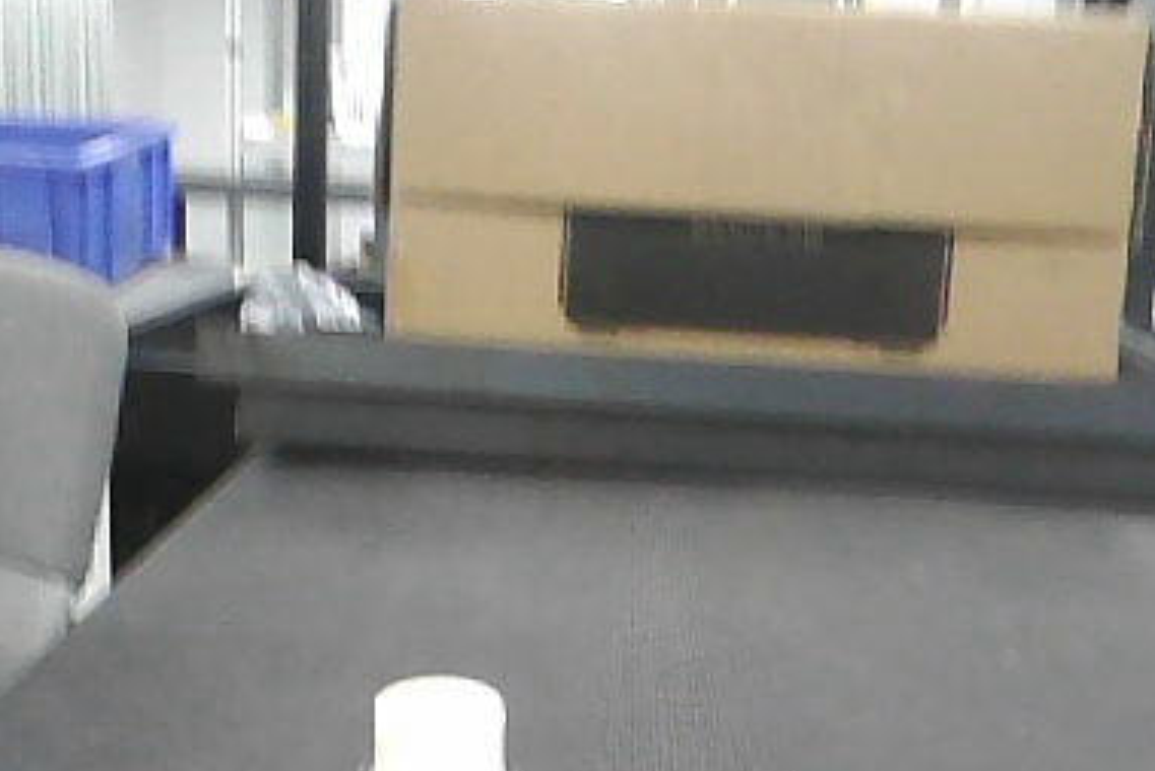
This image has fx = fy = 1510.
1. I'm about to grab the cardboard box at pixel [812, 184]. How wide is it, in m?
Maybe 0.217 meters.
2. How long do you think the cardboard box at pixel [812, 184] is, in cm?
46.5 centimeters or so.
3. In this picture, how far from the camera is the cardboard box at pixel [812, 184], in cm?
94.4 centimeters from the camera.
